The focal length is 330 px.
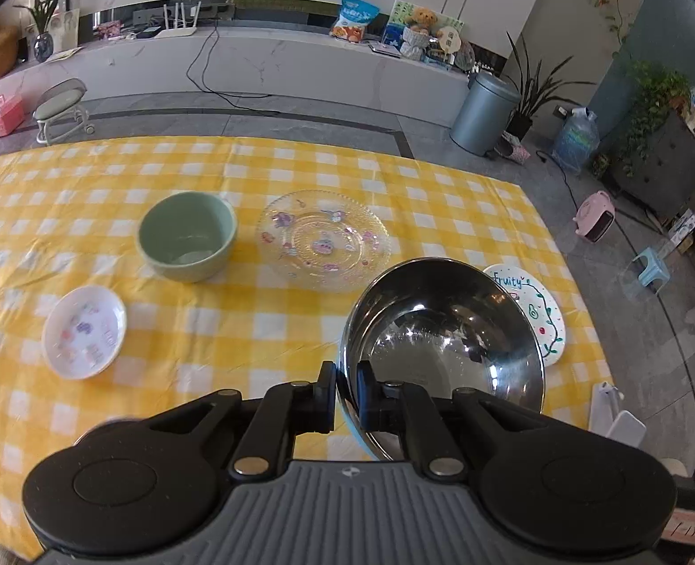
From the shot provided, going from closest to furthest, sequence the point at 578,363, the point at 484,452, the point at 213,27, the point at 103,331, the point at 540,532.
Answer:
the point at 540,532
the point at 484,452
the point at 103,331
the point at 578,363
the point at 213,27

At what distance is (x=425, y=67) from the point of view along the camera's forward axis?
134.7 centimetres

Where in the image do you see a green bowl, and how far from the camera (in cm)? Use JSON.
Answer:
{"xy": [188, 235], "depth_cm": 31.4}

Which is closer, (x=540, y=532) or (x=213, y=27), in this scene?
(x=540, y=532)

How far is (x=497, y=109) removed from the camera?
1.307 metres

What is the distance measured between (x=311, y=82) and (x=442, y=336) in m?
1.573

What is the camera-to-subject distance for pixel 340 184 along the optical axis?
44.1cm

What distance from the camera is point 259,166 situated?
428mm

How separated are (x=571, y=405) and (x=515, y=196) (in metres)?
0.397

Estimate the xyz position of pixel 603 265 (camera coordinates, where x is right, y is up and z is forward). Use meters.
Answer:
(1.268, 0.094, 1.290)

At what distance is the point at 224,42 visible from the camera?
1.150m

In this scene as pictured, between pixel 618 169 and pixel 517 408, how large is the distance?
113.62 inches

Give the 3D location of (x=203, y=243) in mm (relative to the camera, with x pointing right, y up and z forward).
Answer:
(-149, 41, 321)

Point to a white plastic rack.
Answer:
(624, 429)

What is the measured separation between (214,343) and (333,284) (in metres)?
0.130

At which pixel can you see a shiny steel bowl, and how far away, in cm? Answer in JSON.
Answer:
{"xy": [442, 331], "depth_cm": 19.6}

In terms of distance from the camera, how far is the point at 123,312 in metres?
0.251

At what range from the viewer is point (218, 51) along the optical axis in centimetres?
118.2

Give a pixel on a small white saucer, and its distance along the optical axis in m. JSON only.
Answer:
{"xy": [84, 331], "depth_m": 0.239}

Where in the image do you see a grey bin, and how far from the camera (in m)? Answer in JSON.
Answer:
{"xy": [485, 113], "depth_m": 1.346}

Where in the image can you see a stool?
(62, 111)

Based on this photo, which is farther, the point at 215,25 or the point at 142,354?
the point at 215,25

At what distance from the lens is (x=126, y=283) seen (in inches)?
11.11
